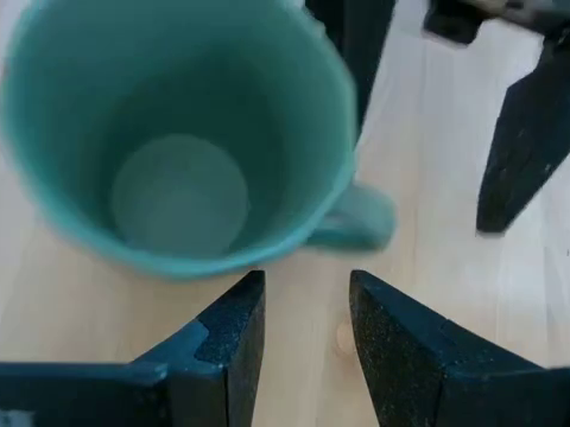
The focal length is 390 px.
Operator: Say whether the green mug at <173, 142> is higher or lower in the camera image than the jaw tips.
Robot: The green mug at <173, 142> is higher in the camera image.
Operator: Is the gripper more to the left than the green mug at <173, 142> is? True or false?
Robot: false
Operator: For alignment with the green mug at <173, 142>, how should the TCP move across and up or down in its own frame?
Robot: Move the gripper 5.8 centimeters left and 2.6 centimeters up.
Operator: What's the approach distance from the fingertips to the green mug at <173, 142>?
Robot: About 9.2 centimeters along the axis.
